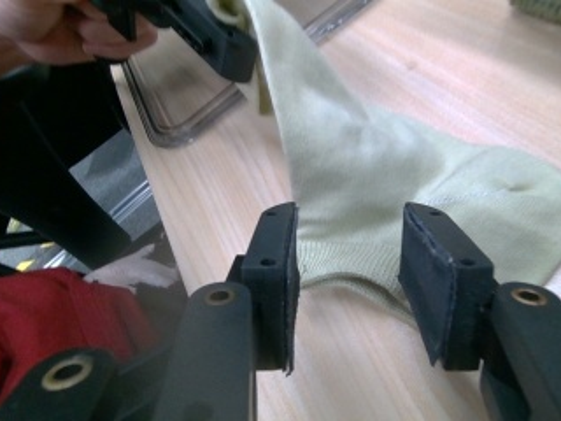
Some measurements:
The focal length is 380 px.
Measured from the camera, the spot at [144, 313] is 27cm away.
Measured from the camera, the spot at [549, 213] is 11cm away.
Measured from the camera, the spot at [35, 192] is 42cm away.
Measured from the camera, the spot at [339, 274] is 13cm away.
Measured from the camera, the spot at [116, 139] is 169cm away.
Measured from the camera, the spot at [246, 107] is 23cm away.
